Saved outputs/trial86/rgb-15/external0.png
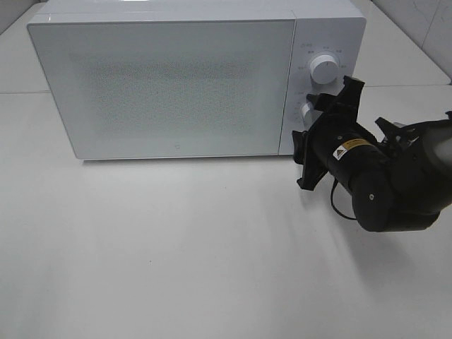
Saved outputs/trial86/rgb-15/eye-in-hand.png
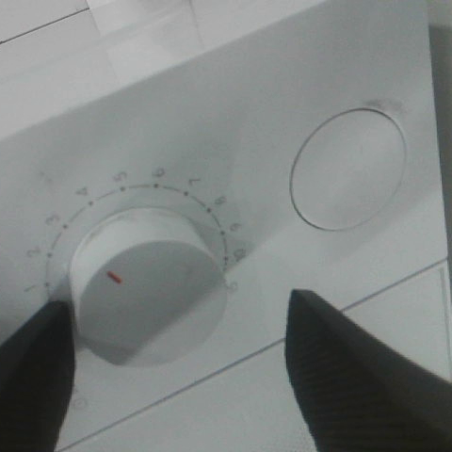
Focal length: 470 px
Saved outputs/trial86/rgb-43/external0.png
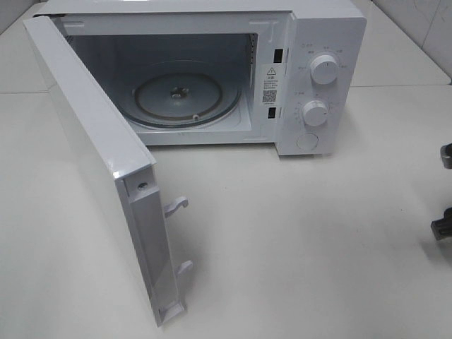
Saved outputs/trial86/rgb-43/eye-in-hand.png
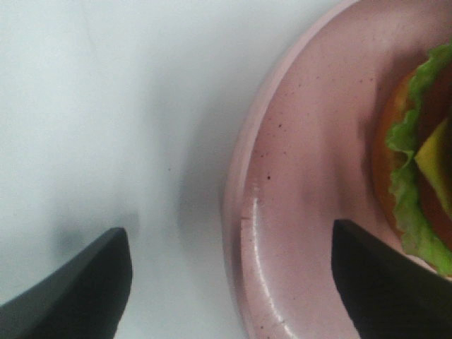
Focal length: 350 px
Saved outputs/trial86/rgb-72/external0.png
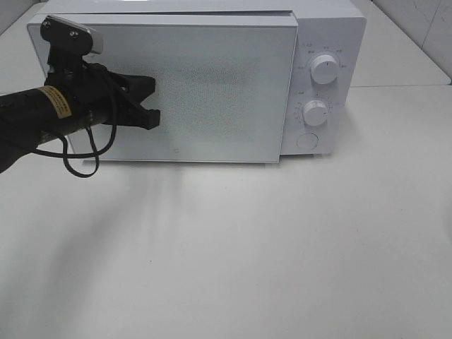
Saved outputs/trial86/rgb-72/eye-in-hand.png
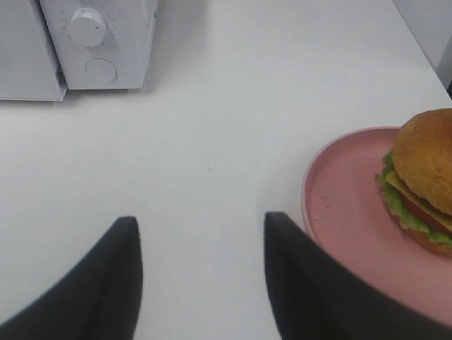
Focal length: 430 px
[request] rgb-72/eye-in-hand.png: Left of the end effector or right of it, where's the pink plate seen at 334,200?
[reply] right
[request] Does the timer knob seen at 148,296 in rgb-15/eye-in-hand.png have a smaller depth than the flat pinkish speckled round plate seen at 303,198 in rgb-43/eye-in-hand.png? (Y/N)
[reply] Y
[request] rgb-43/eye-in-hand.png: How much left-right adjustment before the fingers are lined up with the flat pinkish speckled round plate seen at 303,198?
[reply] right by 4cm
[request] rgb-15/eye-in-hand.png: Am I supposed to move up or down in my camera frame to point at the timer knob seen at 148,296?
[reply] up
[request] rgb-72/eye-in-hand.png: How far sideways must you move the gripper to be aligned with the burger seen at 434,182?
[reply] right by 19cm
